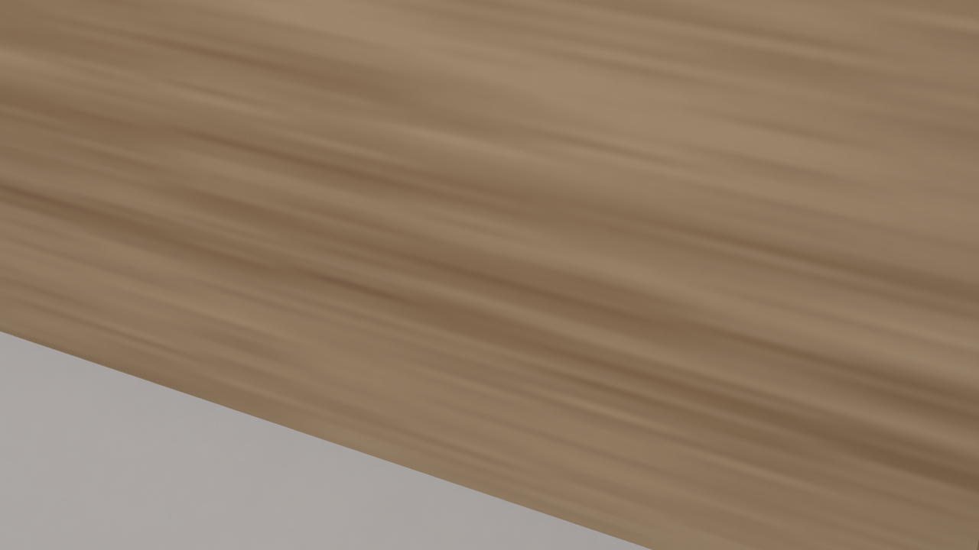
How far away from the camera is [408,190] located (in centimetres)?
31.9

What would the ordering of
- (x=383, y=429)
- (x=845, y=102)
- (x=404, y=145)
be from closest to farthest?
(x=845, y=102), (x=404, y=145), (x=383, y=429)

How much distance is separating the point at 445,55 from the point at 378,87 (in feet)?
0.063

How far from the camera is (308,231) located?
338 mm

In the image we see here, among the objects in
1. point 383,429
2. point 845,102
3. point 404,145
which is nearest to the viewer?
point 845,102

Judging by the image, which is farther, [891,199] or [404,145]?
[404,145]

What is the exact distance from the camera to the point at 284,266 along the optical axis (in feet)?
1.138

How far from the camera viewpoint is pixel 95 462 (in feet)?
1.180

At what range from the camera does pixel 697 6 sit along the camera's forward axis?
0.878 feet

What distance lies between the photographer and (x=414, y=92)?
12.06 inches

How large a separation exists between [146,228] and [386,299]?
0.068 meters

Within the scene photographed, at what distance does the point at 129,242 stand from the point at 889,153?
0.627 feet

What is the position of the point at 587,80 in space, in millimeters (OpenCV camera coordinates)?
(19, -37, 285)

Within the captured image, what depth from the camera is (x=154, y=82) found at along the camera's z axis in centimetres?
34.0

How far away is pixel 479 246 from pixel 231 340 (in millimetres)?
83

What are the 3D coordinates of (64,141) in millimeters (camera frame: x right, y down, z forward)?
(-103, -32, 363)

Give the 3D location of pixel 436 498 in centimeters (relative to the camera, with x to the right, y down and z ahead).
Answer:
(-1.2, 5.2, 34.8)

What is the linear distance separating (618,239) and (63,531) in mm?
144

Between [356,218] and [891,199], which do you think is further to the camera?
[356,218]

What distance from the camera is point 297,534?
0.337 metres

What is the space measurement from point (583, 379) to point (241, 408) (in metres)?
0.101

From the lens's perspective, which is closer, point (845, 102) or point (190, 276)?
point (845, 102)

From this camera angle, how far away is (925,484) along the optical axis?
0.953ft
